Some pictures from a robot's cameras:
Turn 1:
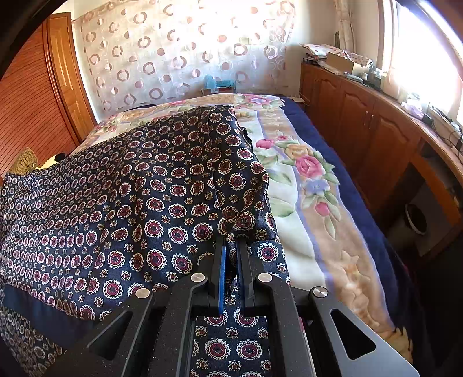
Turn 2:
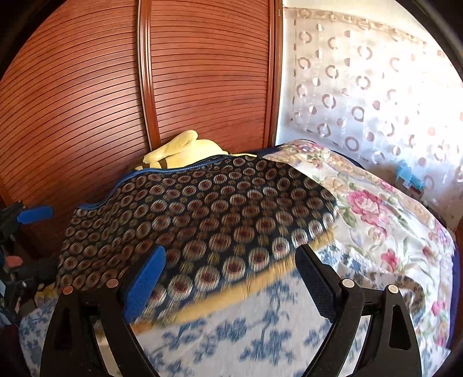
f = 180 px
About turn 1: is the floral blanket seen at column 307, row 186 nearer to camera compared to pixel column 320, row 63 yes
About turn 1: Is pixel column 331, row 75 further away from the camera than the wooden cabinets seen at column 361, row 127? yes
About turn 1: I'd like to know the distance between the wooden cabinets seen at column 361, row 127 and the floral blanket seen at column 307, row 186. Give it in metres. 0.837
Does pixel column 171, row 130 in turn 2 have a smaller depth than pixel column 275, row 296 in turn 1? no
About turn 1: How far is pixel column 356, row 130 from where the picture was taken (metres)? 0.925
